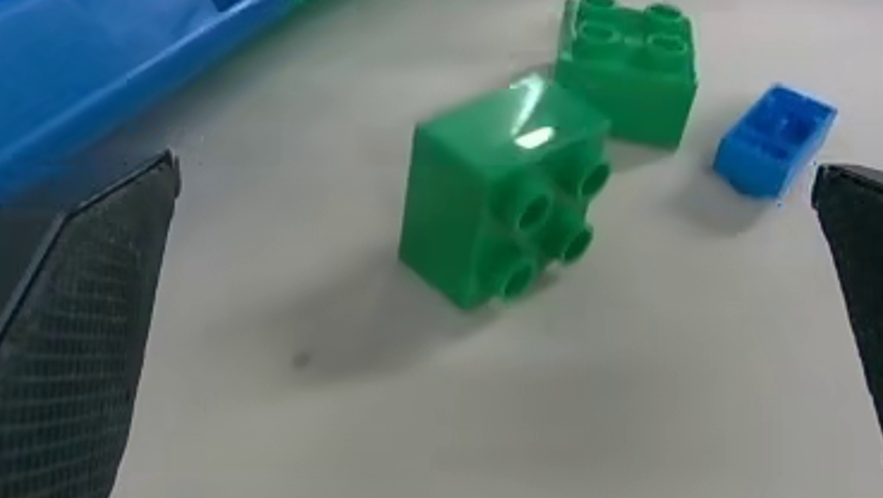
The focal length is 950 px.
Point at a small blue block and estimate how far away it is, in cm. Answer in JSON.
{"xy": [759, 156], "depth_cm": 20.1}
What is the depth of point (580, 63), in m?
0.21
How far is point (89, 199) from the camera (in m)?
0.08
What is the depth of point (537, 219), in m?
0.16
